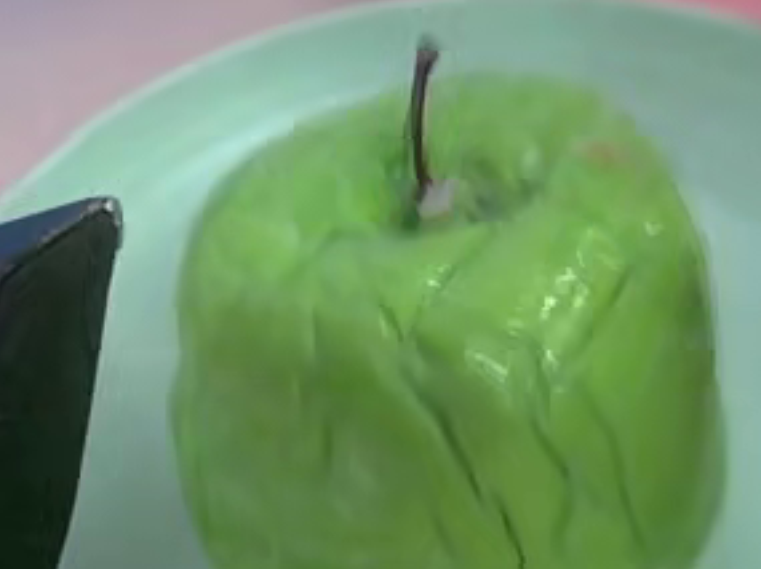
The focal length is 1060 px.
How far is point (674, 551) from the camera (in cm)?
11.1
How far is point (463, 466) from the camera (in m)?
0.10
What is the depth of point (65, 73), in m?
0.26
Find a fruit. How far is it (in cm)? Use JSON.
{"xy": [447, 426], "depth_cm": 9.5}
